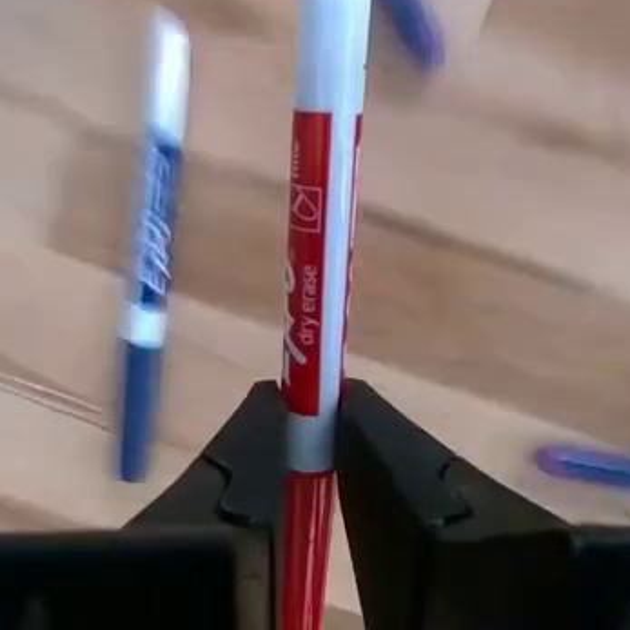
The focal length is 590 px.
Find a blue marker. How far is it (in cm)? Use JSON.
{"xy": [146, 249], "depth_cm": 18.0}
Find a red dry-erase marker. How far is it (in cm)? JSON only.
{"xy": [315, 249], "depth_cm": 8.6}
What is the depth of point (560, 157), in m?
0.173
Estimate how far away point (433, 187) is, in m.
0.176
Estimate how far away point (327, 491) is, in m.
0.091
